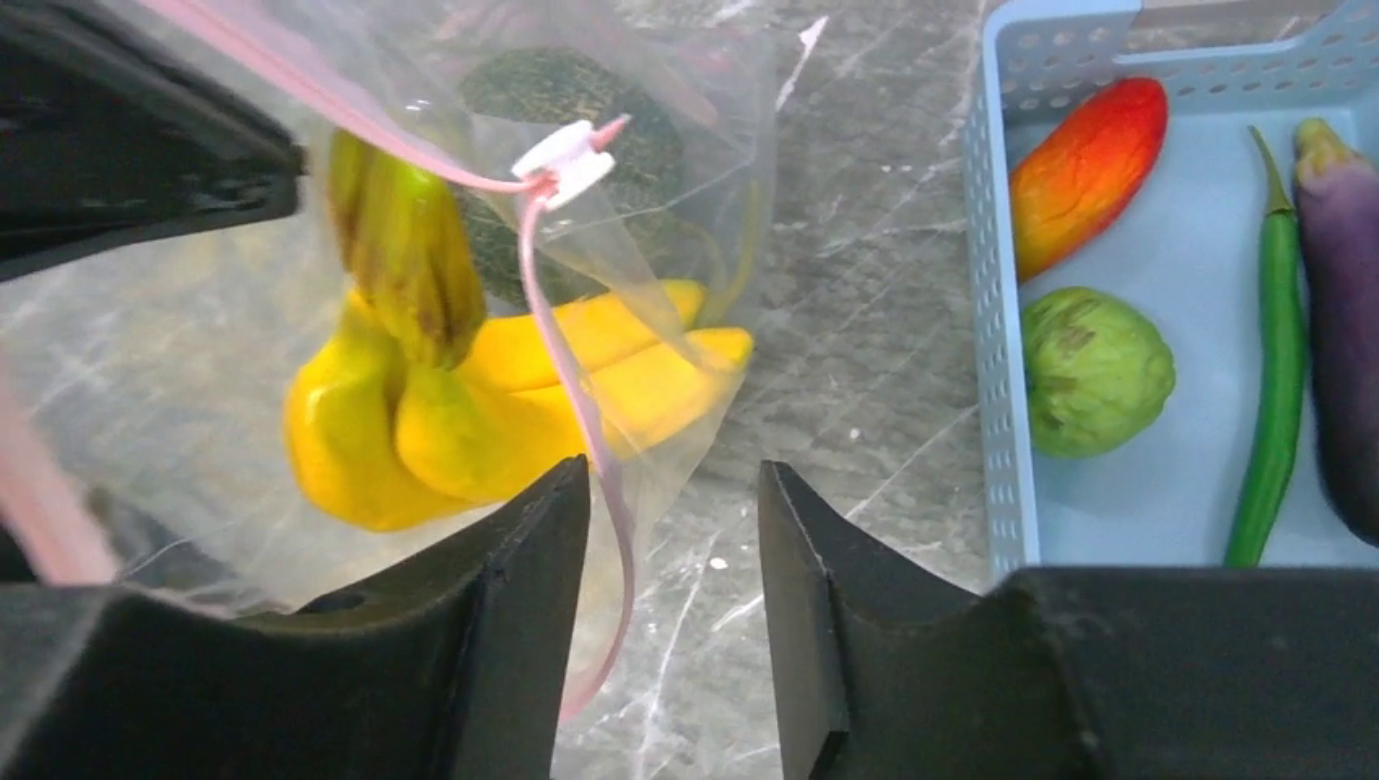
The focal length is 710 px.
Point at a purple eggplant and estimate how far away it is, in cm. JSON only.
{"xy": [1342, 311], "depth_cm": 30.9}
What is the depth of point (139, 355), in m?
0.420
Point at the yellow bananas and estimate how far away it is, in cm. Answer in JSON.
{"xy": [490, 408], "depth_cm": 21.8}
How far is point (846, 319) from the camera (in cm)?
37.0
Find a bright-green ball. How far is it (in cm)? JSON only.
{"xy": [1095, 368], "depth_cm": 27.9}
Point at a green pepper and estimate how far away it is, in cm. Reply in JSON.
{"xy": [1270, 392], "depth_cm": 32.5}
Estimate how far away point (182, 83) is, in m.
0.113
